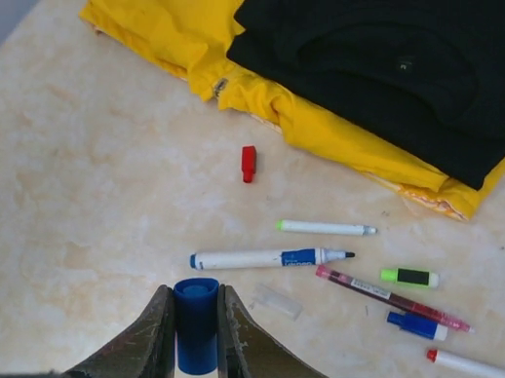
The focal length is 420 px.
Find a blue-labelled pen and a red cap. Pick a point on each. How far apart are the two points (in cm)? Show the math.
Blue-labelled pen: at (265, 259), depth ≈ 35.9 cm
Red cap: at (248, 163), depth ≈ 39.1 cm
Difference across the image ≈ 8.8 cm
Depth difference = 39.1 − 35.9 = 3.2 cm
Straight-line distance = √(difference across the image² + depth difference²) = √(8.8² + 3.2²) = 9.4 cm
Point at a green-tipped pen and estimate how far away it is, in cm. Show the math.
Pixel: (324, 228)
Opposite edges: (276, 225), (376, 232)
Span in pixels = √((376 − 276)² + (232 − 225)²) = 100 px
Actual span ≈ 8.2 cm
Depth = focal length × actual span / span in pixels = 420 × 8.2 / 100 = 34.4 cm
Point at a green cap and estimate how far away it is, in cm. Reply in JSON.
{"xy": [409, 278], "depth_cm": 31.8}
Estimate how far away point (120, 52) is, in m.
0.503
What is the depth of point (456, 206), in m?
0.322
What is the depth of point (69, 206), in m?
0.450
